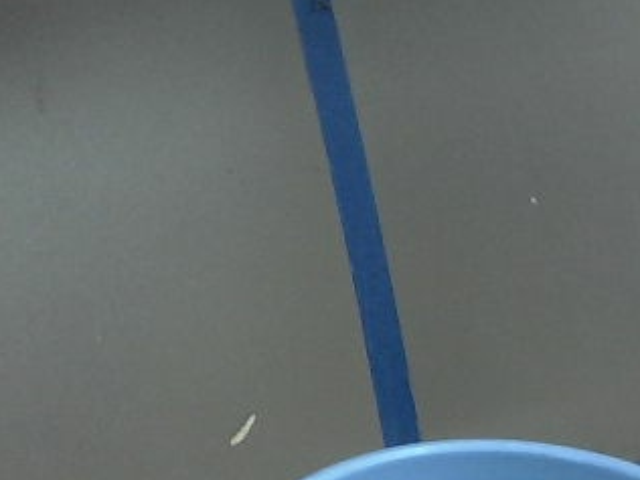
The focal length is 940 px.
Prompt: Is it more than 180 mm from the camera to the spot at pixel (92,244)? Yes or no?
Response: yes

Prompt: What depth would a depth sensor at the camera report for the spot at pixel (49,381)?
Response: roughly 251 mm

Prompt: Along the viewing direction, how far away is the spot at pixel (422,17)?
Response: roughly 254 mm

